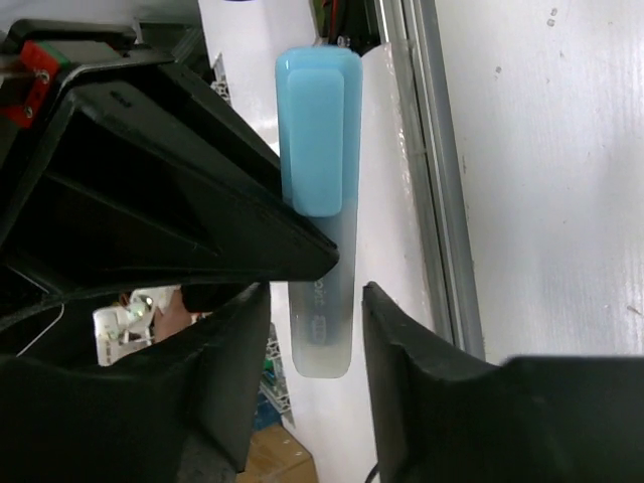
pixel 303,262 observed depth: 11.6 cm.
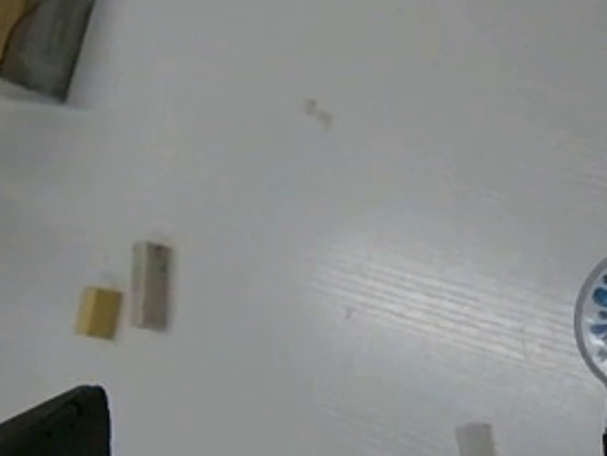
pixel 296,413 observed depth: 48.5 cm.
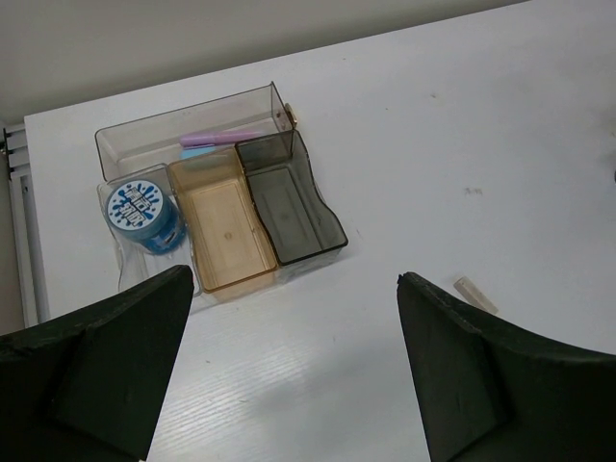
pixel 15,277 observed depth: 44.8 cm.
